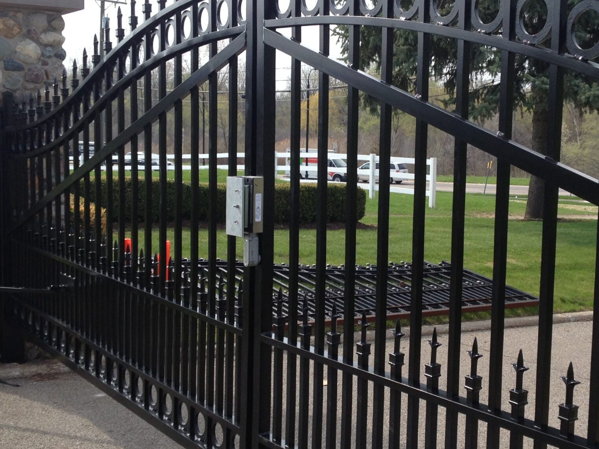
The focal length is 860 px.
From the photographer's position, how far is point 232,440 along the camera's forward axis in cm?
441

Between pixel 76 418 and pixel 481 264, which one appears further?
pixel 481 264

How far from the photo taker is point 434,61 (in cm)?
1795

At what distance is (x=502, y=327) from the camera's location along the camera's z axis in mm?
2767

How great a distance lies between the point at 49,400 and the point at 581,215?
17.6m

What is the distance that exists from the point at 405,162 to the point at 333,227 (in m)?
9.14

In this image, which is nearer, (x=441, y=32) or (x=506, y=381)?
(x=441, y=32)

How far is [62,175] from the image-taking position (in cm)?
632

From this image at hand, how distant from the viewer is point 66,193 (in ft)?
20.2

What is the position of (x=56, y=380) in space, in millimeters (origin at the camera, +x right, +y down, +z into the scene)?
(-1885, 1217, 6843)

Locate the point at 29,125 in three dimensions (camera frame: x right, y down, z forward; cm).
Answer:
(-199, -73, 655)

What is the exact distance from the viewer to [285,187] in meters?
13.9

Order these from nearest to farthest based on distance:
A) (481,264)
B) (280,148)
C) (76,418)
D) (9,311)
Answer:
(76,418)
(9,311)
(481,264)
(280,148)

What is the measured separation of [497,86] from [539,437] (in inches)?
639

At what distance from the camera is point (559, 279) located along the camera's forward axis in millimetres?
10854

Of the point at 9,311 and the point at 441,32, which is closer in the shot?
the point at 441,32

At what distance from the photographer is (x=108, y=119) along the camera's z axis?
5.38 metres

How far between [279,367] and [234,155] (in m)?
1.07

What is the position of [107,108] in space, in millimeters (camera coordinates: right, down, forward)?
(-1173, -714, 5406)

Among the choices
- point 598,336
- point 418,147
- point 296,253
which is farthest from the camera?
point 296,253

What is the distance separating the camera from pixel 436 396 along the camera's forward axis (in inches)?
123

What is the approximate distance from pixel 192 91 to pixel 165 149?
0.42 metres

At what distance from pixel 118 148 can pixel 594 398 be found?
11.4ft
